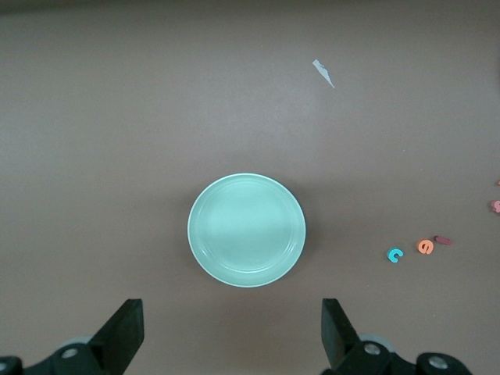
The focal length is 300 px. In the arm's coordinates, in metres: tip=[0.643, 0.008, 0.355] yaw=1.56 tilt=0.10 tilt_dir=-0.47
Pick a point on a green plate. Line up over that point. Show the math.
Green plate: at (247, 223)
Going straight down, the gripper lands at: (255, 191)
Error right in the image ≈ -0.015 m
Error up in the image ≈ -0.056 m
Image right, in the arm's axes = (cos(yaw), sin(yaw)) = (cos(1.56), sin(1.56)) = (0.011, 1.000)
Image up, in the arm's axes = (-sin(yaw), cos(yaw)) = (-1.000, 0.011)
Move = error right × image right + error up × image up = -0.015 × (0.011, 1.000) + (-0.056) × (-1.000, 0.011) = (0.056, -0.016) m
Target = tip + move = (0.643, 0.008) + (0.056, -0.016) = (0.699, -0.008) m
Distance to move = √(0.056² + (-0.016)²) = 0.058 m
Lined up before the move (within 0.02 m)? 0.058 ≥ 0.02, so no
